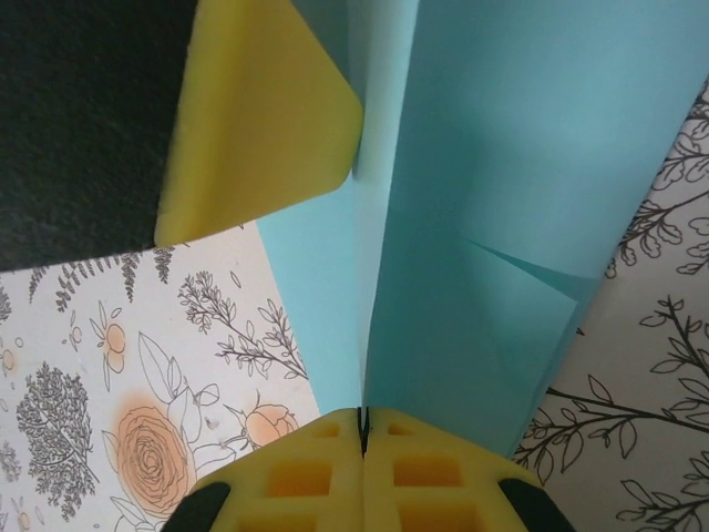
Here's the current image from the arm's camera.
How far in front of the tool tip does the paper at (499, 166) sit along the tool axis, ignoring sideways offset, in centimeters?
1.7 cm
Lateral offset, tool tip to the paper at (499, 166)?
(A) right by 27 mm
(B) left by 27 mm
A
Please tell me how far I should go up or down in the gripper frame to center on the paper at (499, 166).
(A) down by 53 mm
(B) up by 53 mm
B
